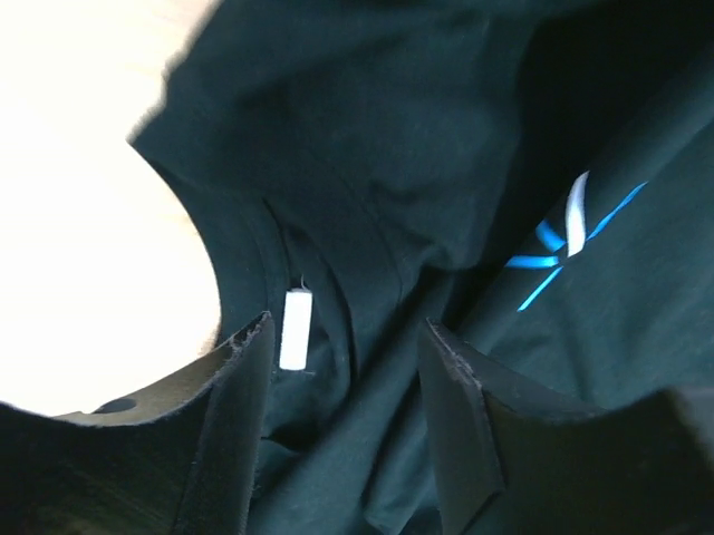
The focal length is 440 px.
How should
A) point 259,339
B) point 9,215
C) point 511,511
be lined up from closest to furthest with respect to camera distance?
point 511,511 → point 259,339 → point 9,215

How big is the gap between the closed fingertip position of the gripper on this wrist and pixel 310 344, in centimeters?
4.6

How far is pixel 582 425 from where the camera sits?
0.146 feet

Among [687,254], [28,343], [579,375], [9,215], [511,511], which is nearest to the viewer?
[511,511]

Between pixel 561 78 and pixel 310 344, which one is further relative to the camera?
pixel 310 344

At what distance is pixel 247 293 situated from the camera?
0.575 feet

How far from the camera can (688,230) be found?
0.196 metres

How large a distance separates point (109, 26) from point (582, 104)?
0.159 m

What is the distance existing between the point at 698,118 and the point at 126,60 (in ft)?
0.515

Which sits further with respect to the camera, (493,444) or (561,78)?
(561,78)

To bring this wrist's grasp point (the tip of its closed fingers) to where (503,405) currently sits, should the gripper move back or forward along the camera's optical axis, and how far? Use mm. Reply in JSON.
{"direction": "back", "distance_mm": 77}

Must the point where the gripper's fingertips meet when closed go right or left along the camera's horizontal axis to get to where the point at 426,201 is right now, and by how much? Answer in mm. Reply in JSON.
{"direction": "right", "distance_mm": 30}

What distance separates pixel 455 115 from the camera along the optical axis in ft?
0.513

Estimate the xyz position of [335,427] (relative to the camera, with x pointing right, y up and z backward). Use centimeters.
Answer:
(-1.1, -7.6, -21.1)

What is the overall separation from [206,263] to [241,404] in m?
0.082

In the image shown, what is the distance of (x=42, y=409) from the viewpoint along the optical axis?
178 mm

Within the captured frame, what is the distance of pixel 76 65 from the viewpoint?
4.99 inches

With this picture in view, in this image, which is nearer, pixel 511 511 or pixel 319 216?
pixel 511 511

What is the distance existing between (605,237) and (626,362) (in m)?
0.078

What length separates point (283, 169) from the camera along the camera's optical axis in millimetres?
153

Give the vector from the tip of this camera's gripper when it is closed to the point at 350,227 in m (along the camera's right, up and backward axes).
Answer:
(0.001, 0.034, -0.020)

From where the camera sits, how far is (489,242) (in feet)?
0.582

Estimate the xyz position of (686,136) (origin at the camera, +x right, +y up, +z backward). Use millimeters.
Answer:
(84, 34, -111)

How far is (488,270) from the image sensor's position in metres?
0.180

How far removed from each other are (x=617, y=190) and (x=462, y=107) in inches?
2.41

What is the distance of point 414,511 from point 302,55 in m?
0.236

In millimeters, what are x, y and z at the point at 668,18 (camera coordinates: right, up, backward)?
(105, 85, -147)
